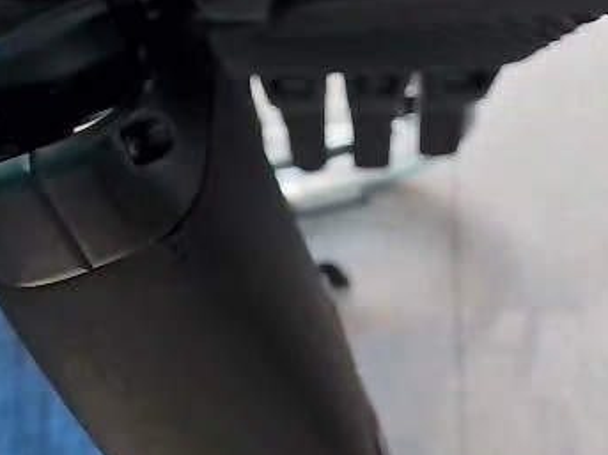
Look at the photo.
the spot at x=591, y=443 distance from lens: 583 millimeters
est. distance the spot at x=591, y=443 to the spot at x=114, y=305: 661 millimeters
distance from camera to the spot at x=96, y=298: 61 millimeters
